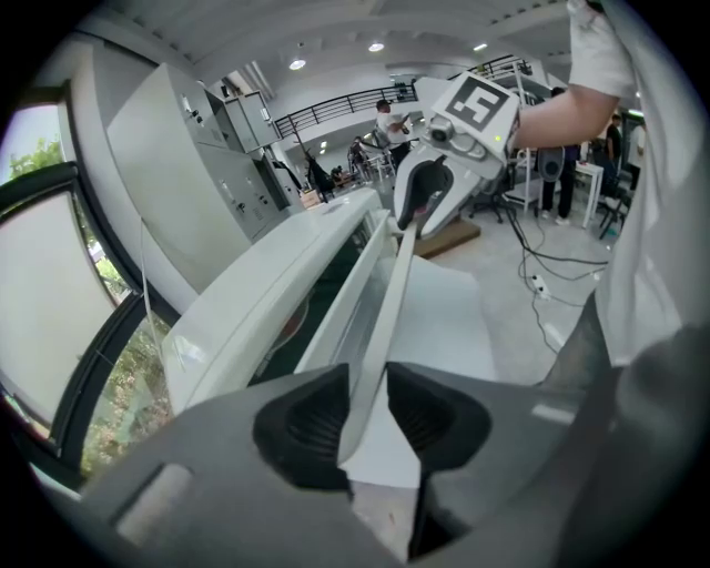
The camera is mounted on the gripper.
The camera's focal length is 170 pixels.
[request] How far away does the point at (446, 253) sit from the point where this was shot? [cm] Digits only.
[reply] 158.8
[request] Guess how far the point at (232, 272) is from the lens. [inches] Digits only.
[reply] 9.2
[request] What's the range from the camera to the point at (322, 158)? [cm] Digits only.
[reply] 491.4
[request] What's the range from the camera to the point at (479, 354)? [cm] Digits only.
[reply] 26.7
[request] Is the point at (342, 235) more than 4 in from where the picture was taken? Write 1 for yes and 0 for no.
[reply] 1
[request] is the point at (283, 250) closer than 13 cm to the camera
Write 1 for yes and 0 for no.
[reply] 0
